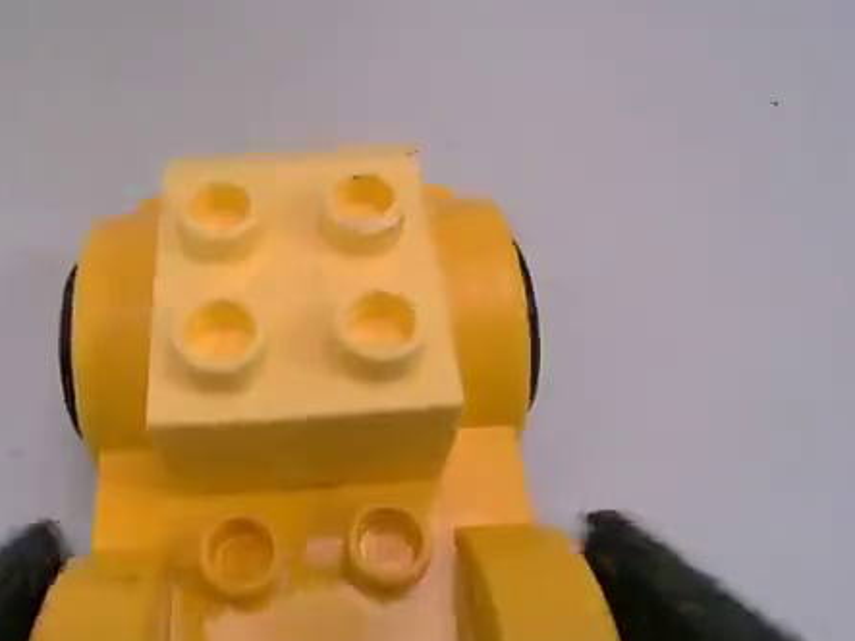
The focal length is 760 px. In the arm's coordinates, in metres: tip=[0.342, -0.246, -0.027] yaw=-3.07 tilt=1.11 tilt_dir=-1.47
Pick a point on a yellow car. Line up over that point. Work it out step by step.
Yellow car: pixel (319, 634)
Going straight down, the gripper lands at: (327, 557)
Error right in the picture: about 0.000 m
Error up in the picture: about -0.012 m
Picture right, in the arm's axes = (cos(yaw), sin(yaw)) = (cos(-3.07), sin(-3.07)) = (-0.997, -0.072)
Picture up, in the arm's axes = (-sin(yaw), cos(yaw)) = (0.072, -0.997)
Move = error right * picture right + error up * picture up = 0.000 * (-0.997, -0.072) + (-0.012) * (0.072, -0.997) = (-0.001, 0.012) m
Goal = tip + move = (0.342, -0.246) + (-0.001, 0.012) = (0.341, -0.234) m
Length of the move = sqrt((-0.001)^2 + 0.012^2) = 0.012 m
Lined up before moving (within 0.02 m)? 0.012 < 0.02, so yes
